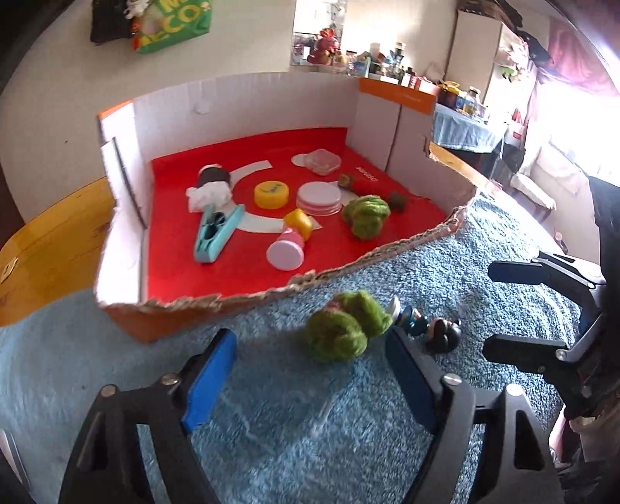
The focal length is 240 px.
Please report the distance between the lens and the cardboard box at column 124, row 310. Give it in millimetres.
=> About 82 mm.
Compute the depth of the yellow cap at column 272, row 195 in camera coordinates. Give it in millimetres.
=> About 188 mm.
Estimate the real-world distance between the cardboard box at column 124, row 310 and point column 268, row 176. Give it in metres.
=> About 0.199 m.
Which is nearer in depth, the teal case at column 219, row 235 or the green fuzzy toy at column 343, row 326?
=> The green fuzzy toy.
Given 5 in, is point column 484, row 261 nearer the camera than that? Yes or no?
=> No.
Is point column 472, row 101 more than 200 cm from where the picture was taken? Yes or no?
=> No.
